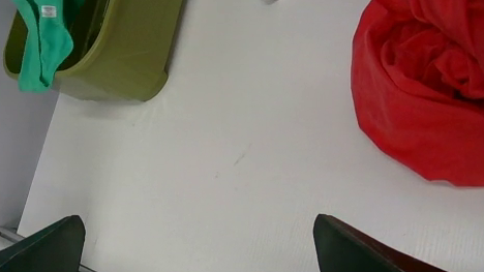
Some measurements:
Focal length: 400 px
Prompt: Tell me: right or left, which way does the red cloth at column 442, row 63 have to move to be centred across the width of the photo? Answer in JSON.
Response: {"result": "left"}

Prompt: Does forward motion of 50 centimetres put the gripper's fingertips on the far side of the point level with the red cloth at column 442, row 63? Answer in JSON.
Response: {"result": true}

